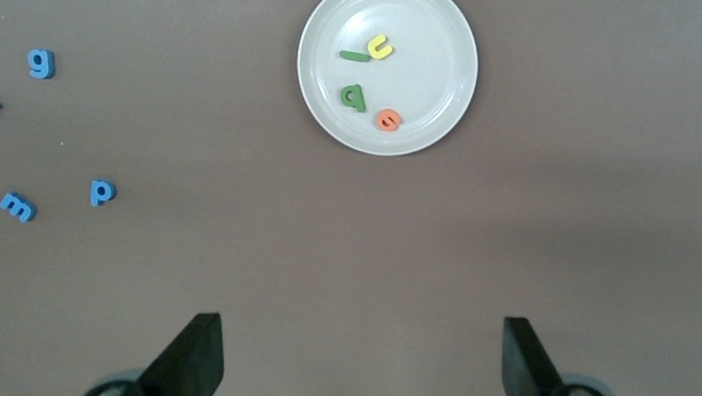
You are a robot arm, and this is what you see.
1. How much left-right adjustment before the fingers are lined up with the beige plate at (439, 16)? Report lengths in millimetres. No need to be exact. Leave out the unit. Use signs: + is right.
+59
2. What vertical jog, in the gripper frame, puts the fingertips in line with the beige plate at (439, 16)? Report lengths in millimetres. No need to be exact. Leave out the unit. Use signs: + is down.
-166
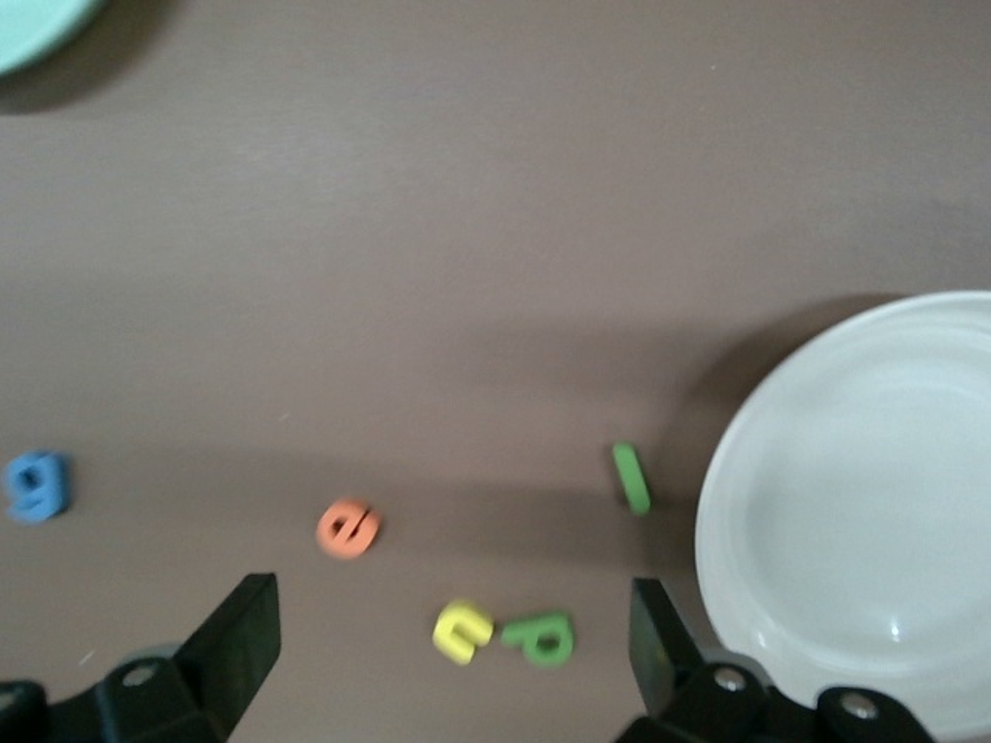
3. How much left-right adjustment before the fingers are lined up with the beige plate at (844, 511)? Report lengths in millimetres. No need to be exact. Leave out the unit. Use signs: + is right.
+167
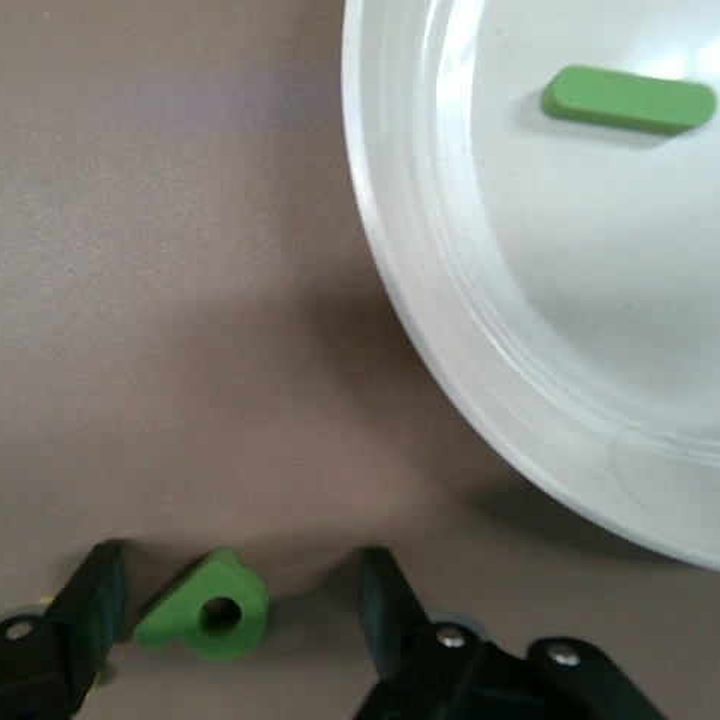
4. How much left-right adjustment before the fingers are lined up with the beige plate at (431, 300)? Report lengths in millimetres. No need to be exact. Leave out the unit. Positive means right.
+40
